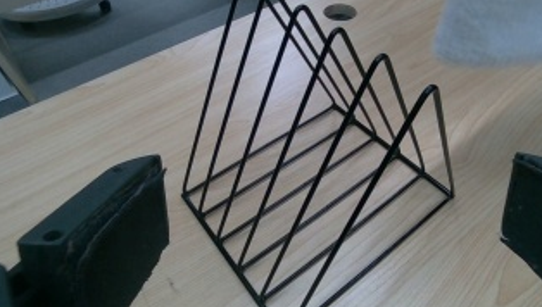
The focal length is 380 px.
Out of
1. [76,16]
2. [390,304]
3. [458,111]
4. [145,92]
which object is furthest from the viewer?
[76,16]

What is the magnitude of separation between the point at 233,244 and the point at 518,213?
26.9 centimetres

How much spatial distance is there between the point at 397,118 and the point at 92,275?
0.381m

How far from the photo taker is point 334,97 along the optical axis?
1.414 feet

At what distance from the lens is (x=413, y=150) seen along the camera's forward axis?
0.370 m

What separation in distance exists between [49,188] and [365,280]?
0.307 meters

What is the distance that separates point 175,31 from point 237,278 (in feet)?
5.059

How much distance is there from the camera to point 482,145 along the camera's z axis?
14.49 inches

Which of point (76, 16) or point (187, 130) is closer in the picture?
point (187, 130)

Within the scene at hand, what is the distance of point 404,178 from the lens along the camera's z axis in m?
0.350

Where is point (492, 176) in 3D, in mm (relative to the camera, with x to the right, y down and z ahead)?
(211, 22, 343)

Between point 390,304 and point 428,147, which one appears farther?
point 428,147

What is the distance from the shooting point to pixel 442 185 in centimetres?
33.6

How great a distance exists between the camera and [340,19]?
1.758ft

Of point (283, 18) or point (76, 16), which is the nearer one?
point (283, 18)

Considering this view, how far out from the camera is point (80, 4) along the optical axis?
66.71 inches

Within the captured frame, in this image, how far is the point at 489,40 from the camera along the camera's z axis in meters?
0.257

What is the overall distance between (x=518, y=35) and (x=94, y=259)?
295mm

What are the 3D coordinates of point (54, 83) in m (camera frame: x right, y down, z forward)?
(-0.823, -0.267, 1.470)

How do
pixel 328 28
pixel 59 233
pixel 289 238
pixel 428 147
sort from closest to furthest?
1. pixel 59 233
2. pixel 289 238
3. pixel 428 147
4. pixel 328 28

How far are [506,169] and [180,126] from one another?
0.336m

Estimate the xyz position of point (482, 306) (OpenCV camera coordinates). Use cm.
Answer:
(15.9, 11.5, 27.1)

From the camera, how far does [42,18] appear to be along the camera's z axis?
165.5 centimetres
